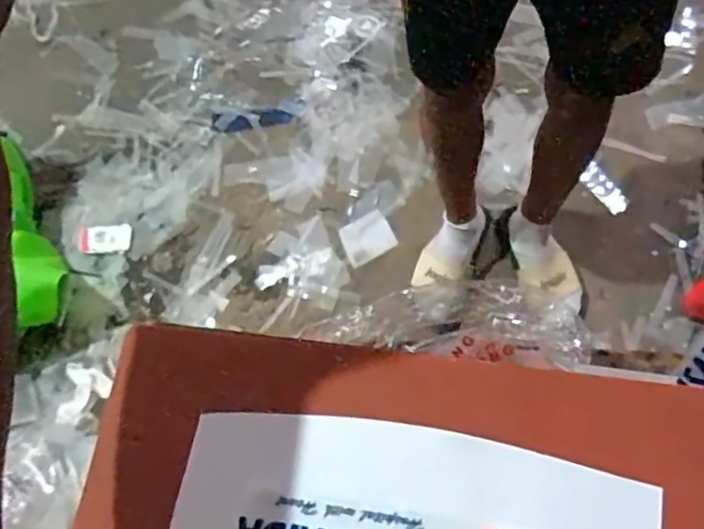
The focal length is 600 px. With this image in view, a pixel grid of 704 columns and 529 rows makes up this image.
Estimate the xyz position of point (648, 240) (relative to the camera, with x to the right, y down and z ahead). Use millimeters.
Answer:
(593, -48, 1146)

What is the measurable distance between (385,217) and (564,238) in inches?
14.44

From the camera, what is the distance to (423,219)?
48.01 inches

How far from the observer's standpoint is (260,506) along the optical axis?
334 mm

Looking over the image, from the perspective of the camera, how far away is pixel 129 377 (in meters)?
0.372

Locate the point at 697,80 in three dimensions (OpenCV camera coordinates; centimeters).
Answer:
(74.6, -39.9, 122.1)

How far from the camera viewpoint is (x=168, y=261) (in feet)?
4.277

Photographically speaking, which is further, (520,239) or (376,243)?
(376,243)

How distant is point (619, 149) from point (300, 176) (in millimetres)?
677

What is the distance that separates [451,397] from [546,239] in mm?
737

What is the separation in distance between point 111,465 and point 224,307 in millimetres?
933

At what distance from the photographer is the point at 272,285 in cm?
124.5

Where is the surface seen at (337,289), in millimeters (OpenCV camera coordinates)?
(-25, 49, 1214)

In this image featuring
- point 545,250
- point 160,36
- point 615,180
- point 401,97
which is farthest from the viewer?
point 160,36

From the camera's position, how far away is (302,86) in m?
1.363

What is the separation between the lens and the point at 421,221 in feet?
4.003

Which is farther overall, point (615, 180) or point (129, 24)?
point (129, 24)

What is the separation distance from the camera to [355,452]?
0.331 meters

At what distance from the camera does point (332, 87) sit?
4.424ft

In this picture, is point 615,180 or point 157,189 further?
point 157,189

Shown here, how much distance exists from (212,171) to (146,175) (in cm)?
15.0

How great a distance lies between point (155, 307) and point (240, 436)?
3.261 ft

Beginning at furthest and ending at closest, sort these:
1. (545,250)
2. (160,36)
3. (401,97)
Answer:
(160,36) > (401,97) > (545,250)
